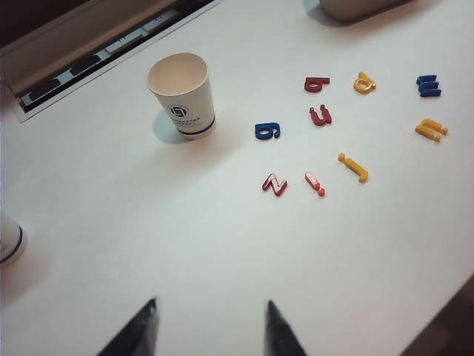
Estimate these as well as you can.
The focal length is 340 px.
Prompt: Is the arm lined up on the paper cup near 178,78, give or take 5 centimetres?
Response: No

Prompt: How far forward along the tool axis does the paper cup near 178,78 sit relative to the gripper's fingertips? Tell me briefly.
Response: Close to 36.2 centimetres.

